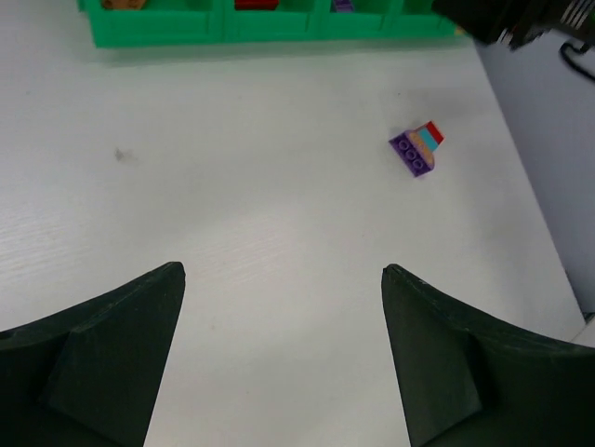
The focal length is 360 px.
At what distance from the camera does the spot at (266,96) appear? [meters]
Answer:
Approximately 0.413m
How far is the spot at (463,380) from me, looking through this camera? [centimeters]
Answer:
Approximately 7.6cm
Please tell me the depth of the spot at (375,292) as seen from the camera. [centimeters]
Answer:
Approximately 42.6cm
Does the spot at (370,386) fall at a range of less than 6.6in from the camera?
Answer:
No
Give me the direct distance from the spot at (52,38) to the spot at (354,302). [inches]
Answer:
Approximately 15.4in
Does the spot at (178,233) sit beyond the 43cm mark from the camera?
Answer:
No
